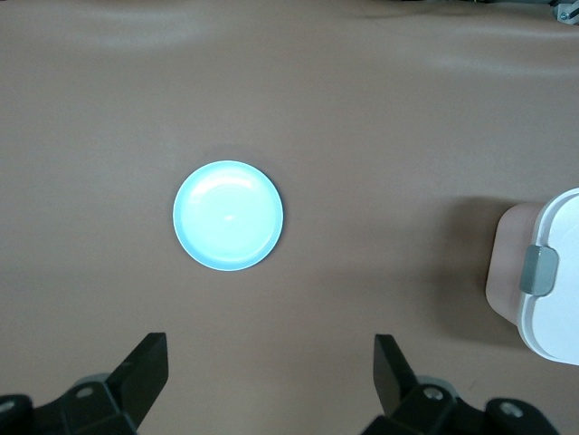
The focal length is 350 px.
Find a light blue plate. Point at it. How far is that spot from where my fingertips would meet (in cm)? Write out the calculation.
Where the fingertips would meet: pixel (270, 354), depth ≈ 16.4 cm
Light blue plate: pixel (228, 212), depth ≈ 60.4 cm
Forward = object depth − fingertip depth = 60.4 − 16.4 = 44.0 cm
Right of the fingertips ≈ -10.0 cm
Down from the fingertips ≈ -7.7 cm
Distance = √(forward² + right² + down²) = √(44.0² + (-10.0)² + (-7.7)²) = 45.8 cm
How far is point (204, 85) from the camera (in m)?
0.595
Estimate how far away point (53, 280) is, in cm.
61.5
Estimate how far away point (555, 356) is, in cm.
46.8
